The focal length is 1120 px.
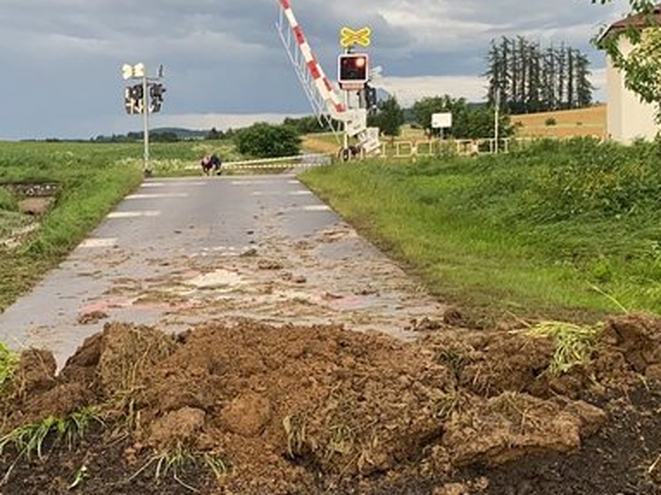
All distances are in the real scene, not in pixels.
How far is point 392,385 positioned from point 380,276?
7837 millimetres

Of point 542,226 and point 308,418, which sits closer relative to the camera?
point 308,418

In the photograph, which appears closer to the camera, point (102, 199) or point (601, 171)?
point (601, 171)

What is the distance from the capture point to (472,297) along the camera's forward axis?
1204 cm

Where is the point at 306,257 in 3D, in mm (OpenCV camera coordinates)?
(-384, 163, 17029)

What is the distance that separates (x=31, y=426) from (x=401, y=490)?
216 centimetres

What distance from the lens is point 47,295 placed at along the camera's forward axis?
13.4 m

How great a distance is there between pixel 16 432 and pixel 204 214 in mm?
19550

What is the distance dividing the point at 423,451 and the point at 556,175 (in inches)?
621

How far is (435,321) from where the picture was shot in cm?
1065

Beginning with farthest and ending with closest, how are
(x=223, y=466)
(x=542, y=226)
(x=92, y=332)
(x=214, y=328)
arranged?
(x=542, y=226)
(x=92, y=332)
(x=214, y=328)
(x=223, y=466)

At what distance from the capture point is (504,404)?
21.2 ft

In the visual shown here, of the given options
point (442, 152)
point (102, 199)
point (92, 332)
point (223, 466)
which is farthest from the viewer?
point (442, 152)

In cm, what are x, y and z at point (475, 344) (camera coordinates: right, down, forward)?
(92, 63, 741)

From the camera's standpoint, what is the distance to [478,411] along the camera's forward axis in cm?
643

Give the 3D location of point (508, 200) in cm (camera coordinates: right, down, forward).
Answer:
(331, -86, 2199)

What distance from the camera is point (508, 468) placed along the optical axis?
615 cm

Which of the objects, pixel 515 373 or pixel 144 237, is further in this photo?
pixel 144 237

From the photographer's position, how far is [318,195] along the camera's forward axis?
31169mm

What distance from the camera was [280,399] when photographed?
21.5 ft

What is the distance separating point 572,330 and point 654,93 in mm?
9254

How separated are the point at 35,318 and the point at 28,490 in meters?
6.02

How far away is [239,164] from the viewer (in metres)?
52.7
